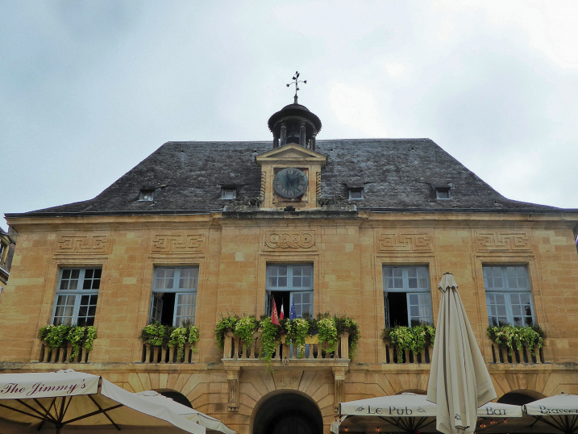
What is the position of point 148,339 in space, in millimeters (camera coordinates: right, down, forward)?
(-3329, 2899, 13821)

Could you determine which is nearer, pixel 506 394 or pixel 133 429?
pixel 133 429

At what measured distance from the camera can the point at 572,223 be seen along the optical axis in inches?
581

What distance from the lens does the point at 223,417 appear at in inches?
512

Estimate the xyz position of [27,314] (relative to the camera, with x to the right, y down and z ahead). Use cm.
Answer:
(-646, 240, 1436)

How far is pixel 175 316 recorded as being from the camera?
1441 cm

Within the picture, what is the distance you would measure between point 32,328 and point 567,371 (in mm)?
12642

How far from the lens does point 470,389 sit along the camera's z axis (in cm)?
763

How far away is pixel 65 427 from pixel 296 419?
6199mm

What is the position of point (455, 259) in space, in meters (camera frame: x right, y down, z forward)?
(4.13, 1.05, 14.49)

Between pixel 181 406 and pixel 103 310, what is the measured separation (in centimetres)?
491

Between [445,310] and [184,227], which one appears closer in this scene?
[445,310]

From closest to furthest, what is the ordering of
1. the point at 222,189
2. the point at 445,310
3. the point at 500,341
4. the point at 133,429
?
the point at 445,310 → the point at 133,429 → the point at 500,341 → the point at 222,189

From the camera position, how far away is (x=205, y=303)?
14.3m

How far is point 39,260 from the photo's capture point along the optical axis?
14980mm

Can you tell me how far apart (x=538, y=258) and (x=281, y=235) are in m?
6.42

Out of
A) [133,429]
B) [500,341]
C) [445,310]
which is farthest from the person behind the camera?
[500,341]

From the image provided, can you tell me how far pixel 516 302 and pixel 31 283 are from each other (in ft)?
39.6

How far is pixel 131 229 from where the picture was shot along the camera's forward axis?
15.2 meters

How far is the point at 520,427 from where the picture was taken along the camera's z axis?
12.0 metres

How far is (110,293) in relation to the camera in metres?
14.5

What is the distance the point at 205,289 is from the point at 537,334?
793 cm
